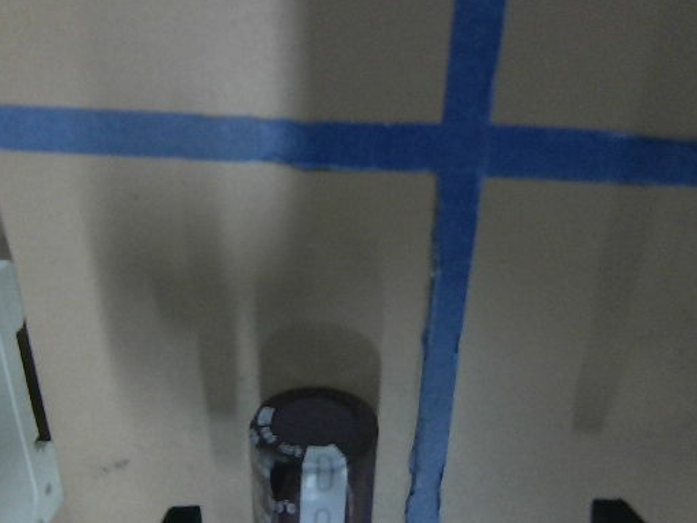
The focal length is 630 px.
Depth estimate for the point at 173,360, please.
160 mm

Which one's further back, the point at 558,381 or the point at 343,75?
the point at 558,381

What's the length of the vector from the point at 512,401 to the point at 200,175?
94 mm

what is distance of the point at 200,175 to the camera
142 mm

How far are the point at 389,3 and the point at 343,75 from each other?
16 mm

